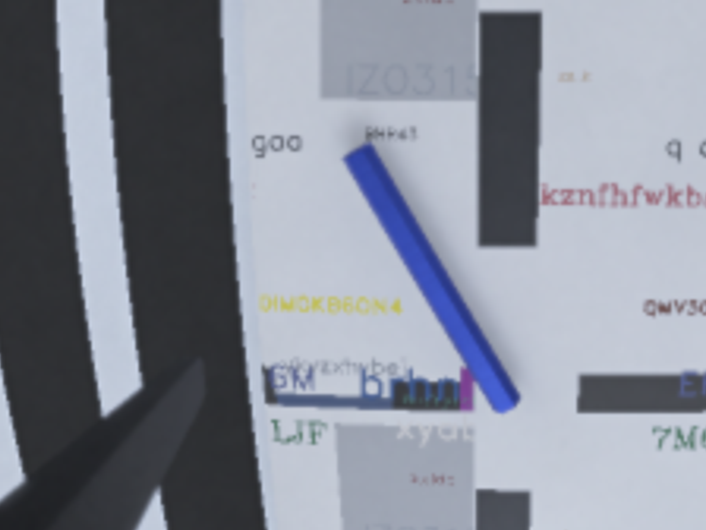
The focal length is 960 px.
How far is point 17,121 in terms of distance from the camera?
219mm

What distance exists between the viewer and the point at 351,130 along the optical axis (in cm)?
18.5

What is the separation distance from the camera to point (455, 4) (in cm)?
17.4

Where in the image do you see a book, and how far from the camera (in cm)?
(594, 194), 18.1 cm

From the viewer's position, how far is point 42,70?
8.43 inches

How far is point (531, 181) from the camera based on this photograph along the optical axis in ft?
0.60
